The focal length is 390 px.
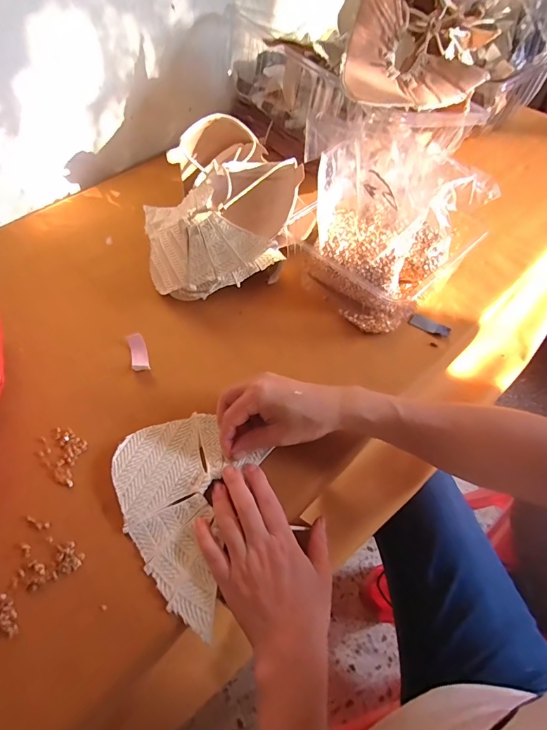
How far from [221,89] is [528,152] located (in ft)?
1.820

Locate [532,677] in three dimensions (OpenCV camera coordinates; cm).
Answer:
(26.6, 32.0, 40.3)

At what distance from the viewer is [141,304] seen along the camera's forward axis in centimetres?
50.2

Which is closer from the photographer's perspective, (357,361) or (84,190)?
(357,361)

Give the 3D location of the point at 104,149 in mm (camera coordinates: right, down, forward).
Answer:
(-279, -356, 649)

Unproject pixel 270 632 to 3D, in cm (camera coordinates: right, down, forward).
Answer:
(-0.2, 20.3, 29.9)

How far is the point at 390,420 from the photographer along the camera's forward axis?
35.4 cm

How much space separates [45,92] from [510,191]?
2.388 ft

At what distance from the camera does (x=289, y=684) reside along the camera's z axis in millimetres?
281

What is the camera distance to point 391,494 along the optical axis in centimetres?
50.3

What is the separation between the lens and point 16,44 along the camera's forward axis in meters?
0.498

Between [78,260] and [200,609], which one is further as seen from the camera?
[78,260]

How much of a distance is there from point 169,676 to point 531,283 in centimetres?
73.1

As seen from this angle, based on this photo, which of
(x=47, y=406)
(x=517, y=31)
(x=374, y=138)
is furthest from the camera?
(x=517, y=31)

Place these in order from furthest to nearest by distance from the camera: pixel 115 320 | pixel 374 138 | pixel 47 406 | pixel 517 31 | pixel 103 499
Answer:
pixel 517 31, pixel 374 138, pixel 115 320, pixel 47 406, pixel 103 499

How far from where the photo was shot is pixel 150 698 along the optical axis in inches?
17.14

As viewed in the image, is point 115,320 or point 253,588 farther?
point 115,320

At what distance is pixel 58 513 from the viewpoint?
37.0 centimetres

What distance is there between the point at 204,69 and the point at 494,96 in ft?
1.620

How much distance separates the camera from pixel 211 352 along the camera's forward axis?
0.469 meters

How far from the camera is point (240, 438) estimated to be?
0.381 m

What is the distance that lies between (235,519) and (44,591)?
17.3 cm

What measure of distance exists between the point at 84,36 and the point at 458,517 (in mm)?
803
